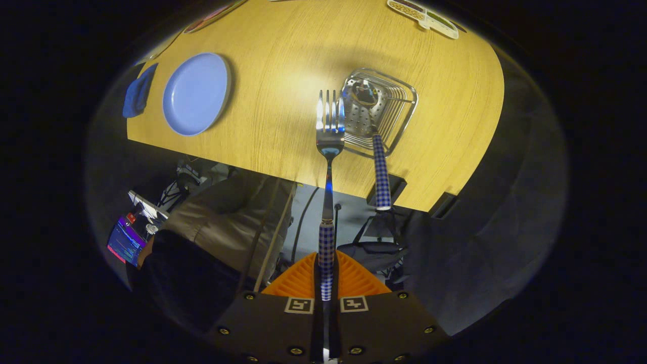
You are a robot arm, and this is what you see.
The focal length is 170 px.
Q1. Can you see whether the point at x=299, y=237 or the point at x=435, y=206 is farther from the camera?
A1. point at x=299, y=237

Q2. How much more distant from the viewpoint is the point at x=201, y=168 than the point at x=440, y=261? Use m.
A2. 0.119

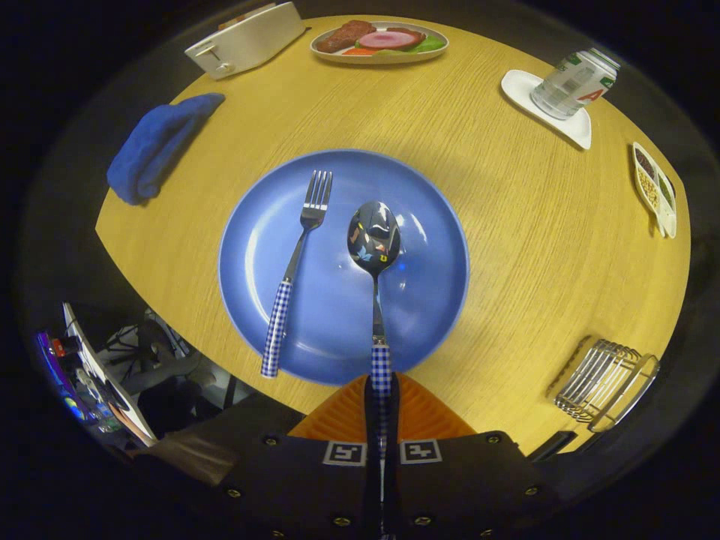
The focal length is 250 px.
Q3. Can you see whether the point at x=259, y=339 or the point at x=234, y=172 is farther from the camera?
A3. point at x=234, y=172

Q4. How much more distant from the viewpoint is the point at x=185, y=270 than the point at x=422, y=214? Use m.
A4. 0.041

